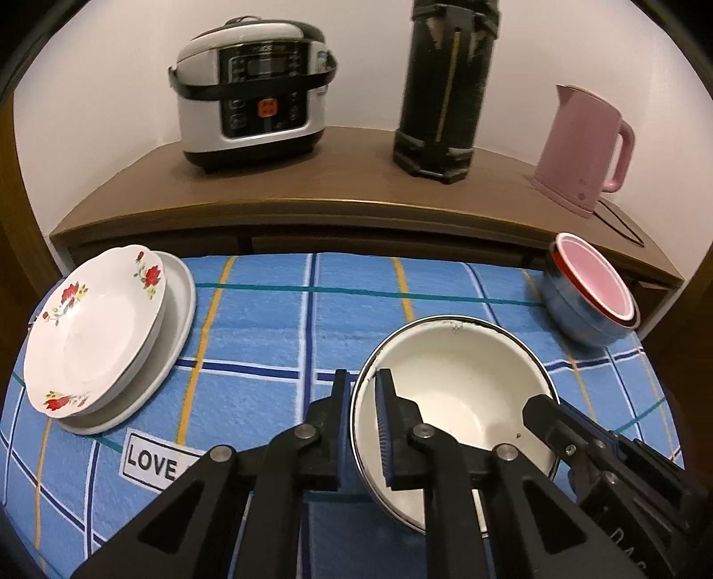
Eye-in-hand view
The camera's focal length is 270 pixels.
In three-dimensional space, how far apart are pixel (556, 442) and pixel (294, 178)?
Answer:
Around 32.2 centimetres.
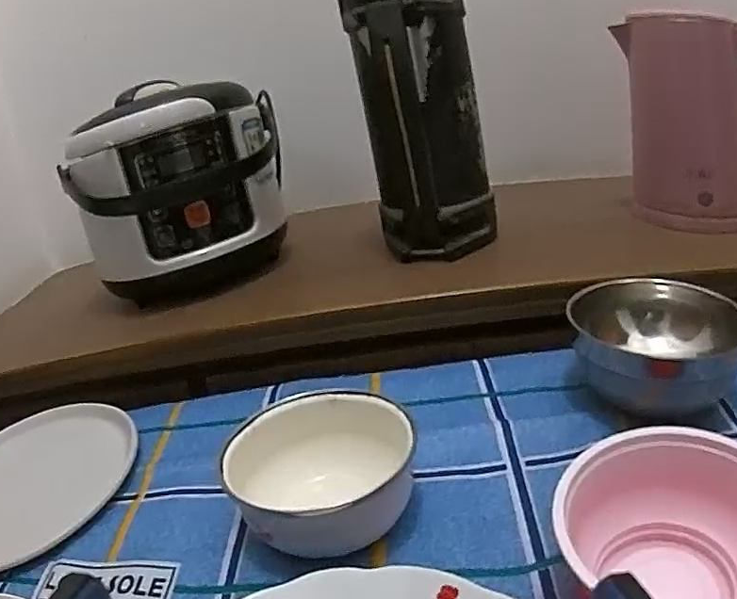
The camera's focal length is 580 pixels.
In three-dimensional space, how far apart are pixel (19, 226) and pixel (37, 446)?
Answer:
Around 50.2 centimetres.
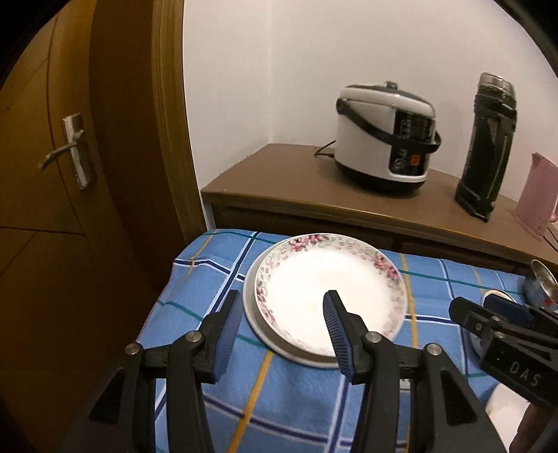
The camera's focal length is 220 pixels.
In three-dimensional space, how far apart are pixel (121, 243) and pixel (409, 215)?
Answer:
Around 60.9 centimetres.
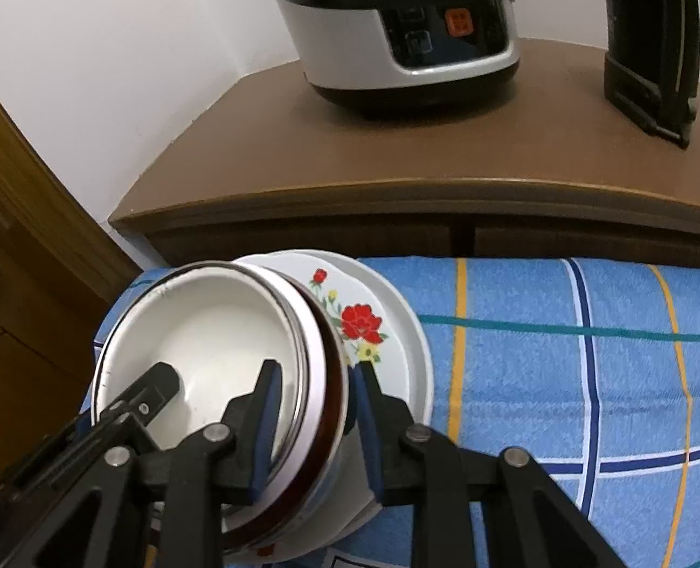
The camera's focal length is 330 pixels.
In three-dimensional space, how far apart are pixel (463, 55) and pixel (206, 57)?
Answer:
Around 45.0 centimetres.
